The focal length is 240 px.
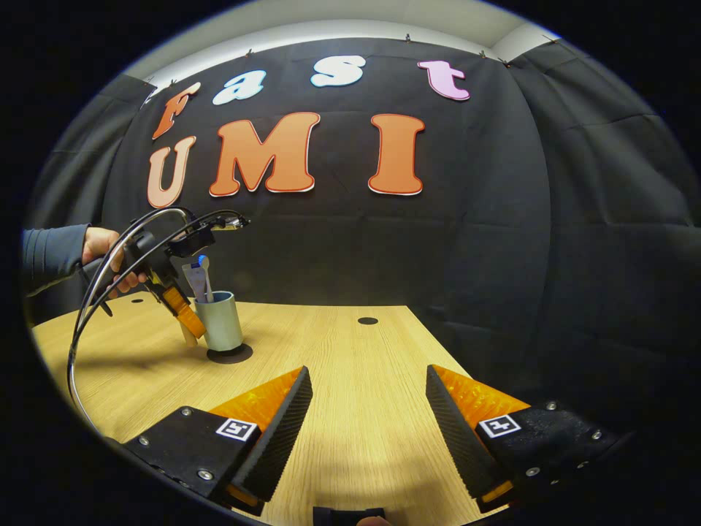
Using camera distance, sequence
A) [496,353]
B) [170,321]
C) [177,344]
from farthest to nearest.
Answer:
[496,353] > [170,321] > [177,344]

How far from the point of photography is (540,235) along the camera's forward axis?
566 millimetres

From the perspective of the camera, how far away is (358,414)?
0.223 meters

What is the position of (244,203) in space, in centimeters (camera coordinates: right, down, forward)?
(-32.7, -20.9, 65.1)

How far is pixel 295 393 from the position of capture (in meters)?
0.108

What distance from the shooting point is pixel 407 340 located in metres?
0.449

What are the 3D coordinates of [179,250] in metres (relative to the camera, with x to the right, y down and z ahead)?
(-0.266, -0.023, 0.293)

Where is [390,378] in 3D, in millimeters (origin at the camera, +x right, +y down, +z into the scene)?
(57, 195, 307)

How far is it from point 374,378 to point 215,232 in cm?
67.2

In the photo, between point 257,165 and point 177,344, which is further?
point 257,165

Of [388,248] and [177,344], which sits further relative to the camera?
[388,248]

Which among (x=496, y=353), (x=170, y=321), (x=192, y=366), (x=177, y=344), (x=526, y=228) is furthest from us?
(x=496, y=353)

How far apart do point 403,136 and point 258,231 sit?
0.545 metres

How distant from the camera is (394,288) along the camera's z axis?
698 mm

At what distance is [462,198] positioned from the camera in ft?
2.061

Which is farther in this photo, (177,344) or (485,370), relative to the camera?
(485,370)

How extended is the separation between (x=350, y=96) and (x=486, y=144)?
1.564 ft

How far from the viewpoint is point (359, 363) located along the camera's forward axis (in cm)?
35.7

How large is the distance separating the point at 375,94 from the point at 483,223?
1.944 ft

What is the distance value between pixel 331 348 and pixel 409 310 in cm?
30.9

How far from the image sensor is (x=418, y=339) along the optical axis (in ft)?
1.471

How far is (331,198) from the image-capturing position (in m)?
0.643

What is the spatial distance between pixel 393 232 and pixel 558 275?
1.765 ft
